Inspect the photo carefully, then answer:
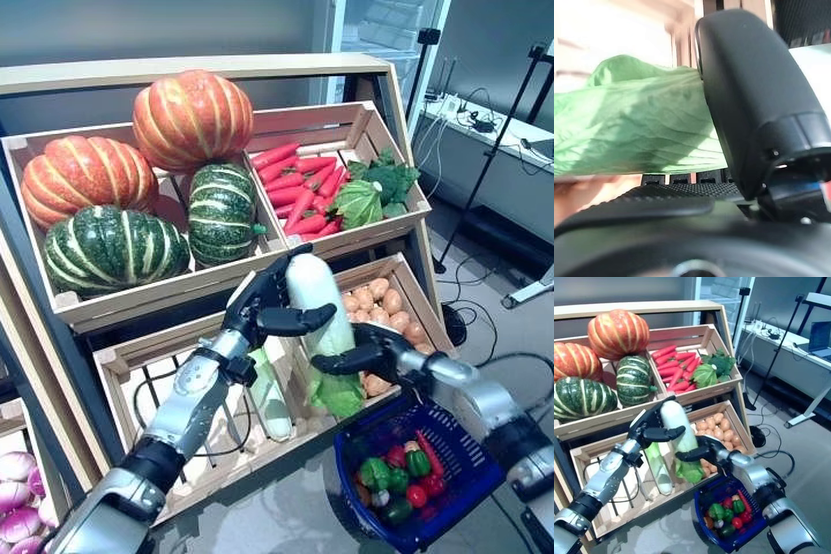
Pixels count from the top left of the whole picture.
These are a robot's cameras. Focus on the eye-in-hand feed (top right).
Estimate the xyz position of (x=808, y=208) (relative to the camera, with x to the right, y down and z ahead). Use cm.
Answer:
(3.4, 2.0, 5.1)

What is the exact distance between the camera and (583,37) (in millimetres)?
439

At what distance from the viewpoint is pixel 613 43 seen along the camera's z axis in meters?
0.474

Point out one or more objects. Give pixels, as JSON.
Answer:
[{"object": "leaves", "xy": [620, 132]}]

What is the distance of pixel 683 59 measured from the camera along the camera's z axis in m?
0.551

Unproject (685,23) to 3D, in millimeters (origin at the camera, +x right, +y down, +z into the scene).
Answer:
(-22, -357, 538)

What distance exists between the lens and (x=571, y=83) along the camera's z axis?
0.411 m

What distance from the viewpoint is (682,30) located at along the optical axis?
54.9cm

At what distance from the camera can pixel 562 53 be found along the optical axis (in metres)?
0.410

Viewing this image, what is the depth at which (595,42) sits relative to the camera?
0.452m

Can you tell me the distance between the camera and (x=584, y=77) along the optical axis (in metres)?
0.427
